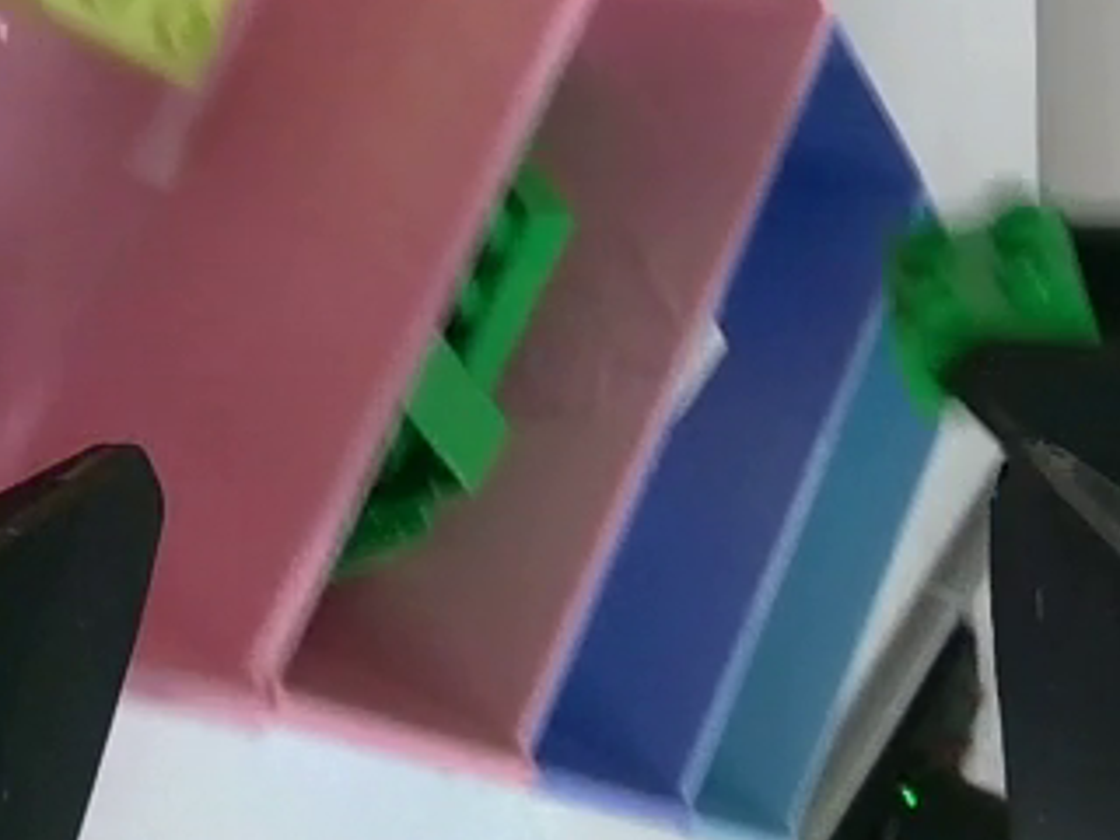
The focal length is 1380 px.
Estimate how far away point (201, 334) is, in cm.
22.1
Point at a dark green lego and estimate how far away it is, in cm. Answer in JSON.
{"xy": [1006, 281], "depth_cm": 22.3}
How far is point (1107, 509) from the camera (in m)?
0.12
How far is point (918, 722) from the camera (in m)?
0.65
